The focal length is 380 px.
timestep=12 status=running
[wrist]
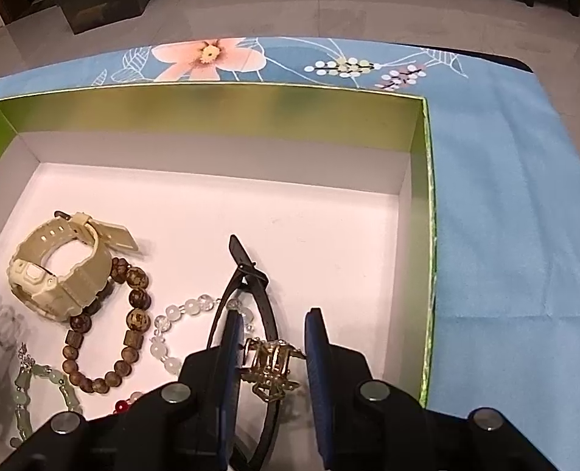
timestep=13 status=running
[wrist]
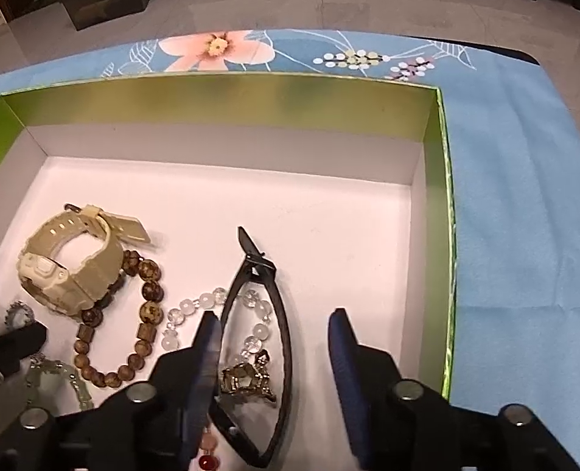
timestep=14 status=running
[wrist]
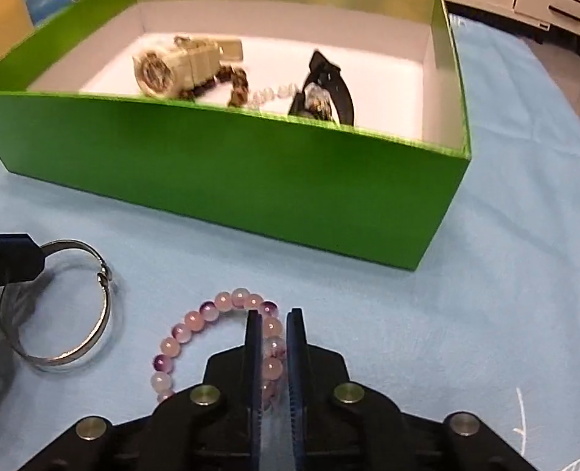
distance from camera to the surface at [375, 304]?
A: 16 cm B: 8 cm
A
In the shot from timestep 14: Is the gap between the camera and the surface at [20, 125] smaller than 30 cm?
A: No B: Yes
B
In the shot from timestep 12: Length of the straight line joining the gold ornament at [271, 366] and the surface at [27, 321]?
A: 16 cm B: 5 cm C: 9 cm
A
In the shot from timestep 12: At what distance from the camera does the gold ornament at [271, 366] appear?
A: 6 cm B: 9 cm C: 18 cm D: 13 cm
D
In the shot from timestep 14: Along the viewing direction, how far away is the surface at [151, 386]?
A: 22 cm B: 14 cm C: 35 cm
B
